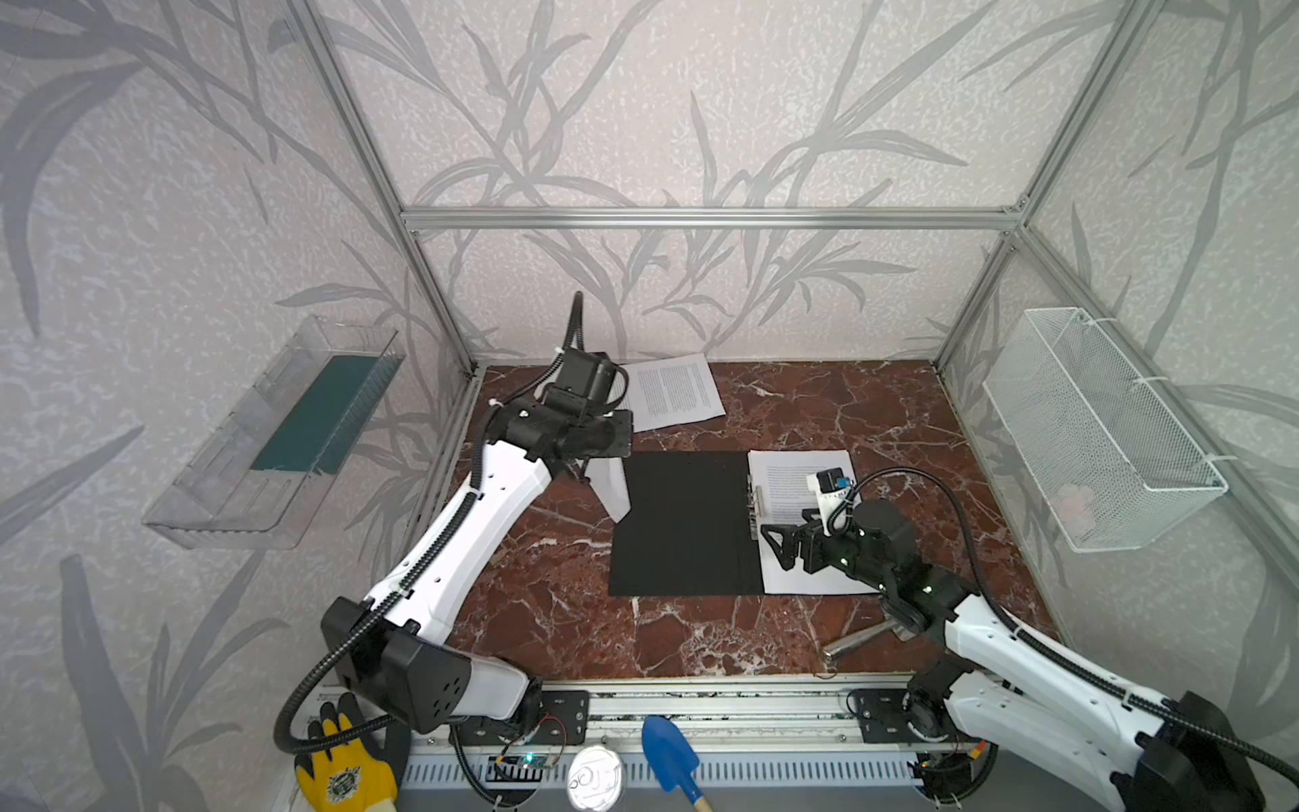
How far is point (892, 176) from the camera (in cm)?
92.8
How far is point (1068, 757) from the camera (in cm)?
50.5
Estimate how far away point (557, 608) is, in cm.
86.7
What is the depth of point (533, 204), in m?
0.957
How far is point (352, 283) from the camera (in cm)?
86.0
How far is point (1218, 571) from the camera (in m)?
0.641
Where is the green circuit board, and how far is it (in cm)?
(513, 769), 73.9 cm
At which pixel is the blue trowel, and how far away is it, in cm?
(673, 760), 71.8 cm
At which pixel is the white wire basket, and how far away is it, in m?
(1128, 487), 0.620 m
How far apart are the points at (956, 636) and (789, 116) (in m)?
0.816
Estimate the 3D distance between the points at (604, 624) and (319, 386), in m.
0.589
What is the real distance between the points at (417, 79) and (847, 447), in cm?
102.9
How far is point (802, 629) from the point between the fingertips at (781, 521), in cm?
19.5
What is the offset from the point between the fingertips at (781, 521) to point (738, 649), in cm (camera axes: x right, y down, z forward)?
-7.0, 21.4, 1.0
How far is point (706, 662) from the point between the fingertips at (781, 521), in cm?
25.9
